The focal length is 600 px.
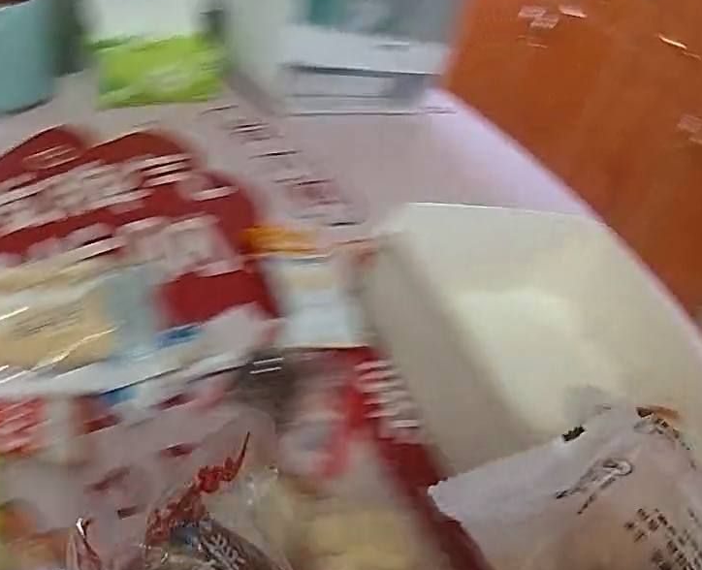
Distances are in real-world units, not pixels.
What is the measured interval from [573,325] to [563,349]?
0.036 m

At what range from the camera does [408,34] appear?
0.671 metres

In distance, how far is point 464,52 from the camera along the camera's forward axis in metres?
2.255

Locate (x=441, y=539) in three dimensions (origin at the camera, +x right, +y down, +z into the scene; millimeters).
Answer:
(58, 143, 325)

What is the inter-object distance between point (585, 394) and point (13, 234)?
468 millimetres

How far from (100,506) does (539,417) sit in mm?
319

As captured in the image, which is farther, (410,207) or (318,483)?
(410,207)

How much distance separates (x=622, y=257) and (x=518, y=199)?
23.1cm

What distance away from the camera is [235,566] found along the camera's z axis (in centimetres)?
9.3

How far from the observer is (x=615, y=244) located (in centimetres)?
49.3

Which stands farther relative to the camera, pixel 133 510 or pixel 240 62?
pixel 240 62

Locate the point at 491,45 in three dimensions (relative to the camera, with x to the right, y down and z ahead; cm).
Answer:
(58.3, -94.3, 215.8)

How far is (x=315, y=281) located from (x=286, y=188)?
0.505ft

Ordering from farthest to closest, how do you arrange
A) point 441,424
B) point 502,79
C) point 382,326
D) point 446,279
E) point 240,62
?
1. point 502,79
2. point 240,62
3. point 446,279
4. point 382,326
5. point 441,424

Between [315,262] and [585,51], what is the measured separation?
1.871m

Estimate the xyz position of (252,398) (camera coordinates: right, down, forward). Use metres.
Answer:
(-0.057, 0.066, 0.340)

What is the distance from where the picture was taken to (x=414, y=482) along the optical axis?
34.9cm

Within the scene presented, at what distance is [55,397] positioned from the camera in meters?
0.289

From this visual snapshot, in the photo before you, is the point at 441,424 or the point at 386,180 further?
the point at 386,180

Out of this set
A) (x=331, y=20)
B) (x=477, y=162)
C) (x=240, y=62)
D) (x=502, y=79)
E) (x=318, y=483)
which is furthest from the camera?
(x=502, y=79)

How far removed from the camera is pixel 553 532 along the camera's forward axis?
14.0 cm

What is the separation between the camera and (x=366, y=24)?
63.0cm

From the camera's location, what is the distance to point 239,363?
348mm
